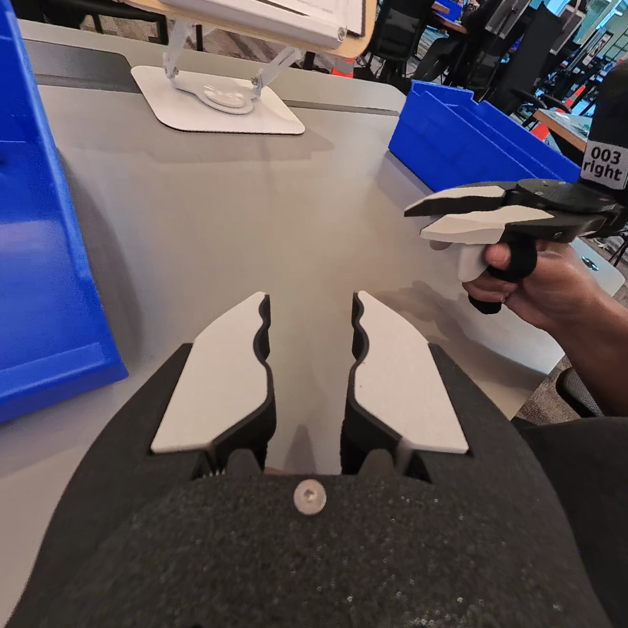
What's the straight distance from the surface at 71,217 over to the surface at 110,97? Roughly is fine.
About 0.36m, straight-line.

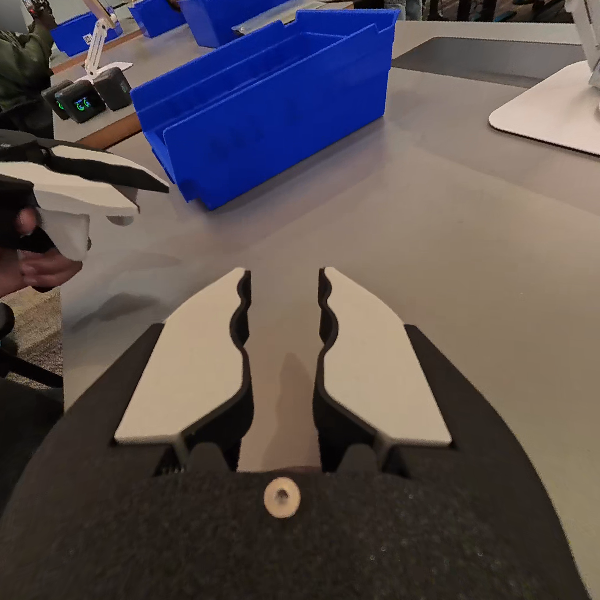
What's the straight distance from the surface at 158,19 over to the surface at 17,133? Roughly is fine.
About 1.44m, straight-line.

